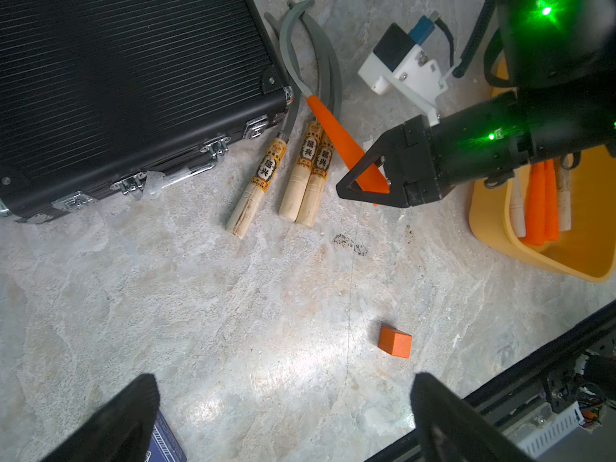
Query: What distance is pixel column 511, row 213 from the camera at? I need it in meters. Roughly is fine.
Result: 0.46 m
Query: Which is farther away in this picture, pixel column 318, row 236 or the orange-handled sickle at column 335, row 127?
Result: pixel column 318, row 236
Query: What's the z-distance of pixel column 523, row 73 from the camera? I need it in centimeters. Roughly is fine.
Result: 18 cm
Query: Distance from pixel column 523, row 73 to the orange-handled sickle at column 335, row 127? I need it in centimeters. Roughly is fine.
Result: 16 cm
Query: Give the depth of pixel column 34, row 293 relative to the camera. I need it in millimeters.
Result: 239 mm
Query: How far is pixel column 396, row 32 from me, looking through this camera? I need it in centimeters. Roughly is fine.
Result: 24 cm
